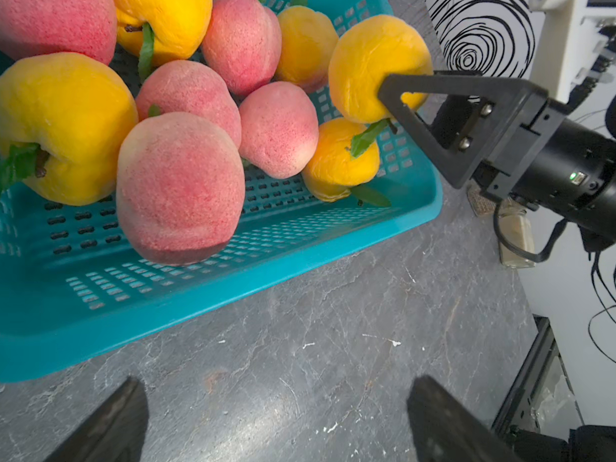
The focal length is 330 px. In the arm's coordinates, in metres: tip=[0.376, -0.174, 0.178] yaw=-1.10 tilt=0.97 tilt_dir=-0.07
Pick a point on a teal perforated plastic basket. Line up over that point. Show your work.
Teal perforated plastic basket: pixel (60, 354)
Spot straight below the gripper: (125, 349)
Gap right in the picture ≈ -0.048 m
Gap up in the picture ≈ 0.007 m
Picture right, in the arm's axes = (cos(yaw), sin(yaw)) = (cos(-1.10), sin(-1.10)) = (0.454, -0.891)
Picture up, in the arm's axes = (-sin(yaw), cos(yaw)) = (0.891, 0.454)
Move = gap right · picture right + gap up · picture up = -0.048 · (0.454, -0.891) + 0.007 · (0.891, 0.454) = (-0.016, 0.046) m
New position = tip + move = (0.376, -0.174) + (-0.016, 0.046) = (0.360, -0.128) m
Distance to move = √((-0.016)² + 0.046²) = 0.049 m
Already lined up (within 0.02 m)? 0.049 ≥ 0.02, so no
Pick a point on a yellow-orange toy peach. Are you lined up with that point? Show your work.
Yellow-orange toy peach: pixel (376, 65)
Spot straight below the gripper: (125, 349)
Gap right in the picture ≈ 0.109 m
Gap up in the picture ≈ 0.177 m
Picture right, in the arm's axes = (cos(yaw), sin(yaw)) = (cos(-1.10), sin(-1.10)) = (0.454, -0.891)
Picture up, in the arm's axes = (-sin(yaw), cos(yaw)) = (0.891, 0.454)
Move = gap right · picture right + gap up · picture up = 0.109 · (0.454, -0.891) + 0.177 · (0.891, 0.454) = (0.207, -0.017) m
New position = tip + move = (0.376, -0.174) + (0.207, -0.017) = (0.583, -0.191) m
Distance to move = √(0.207² + (-0.017)²) = 0.208 m
Lined up (within 0.02 m)? 0.208 ≥ 0.02, so no
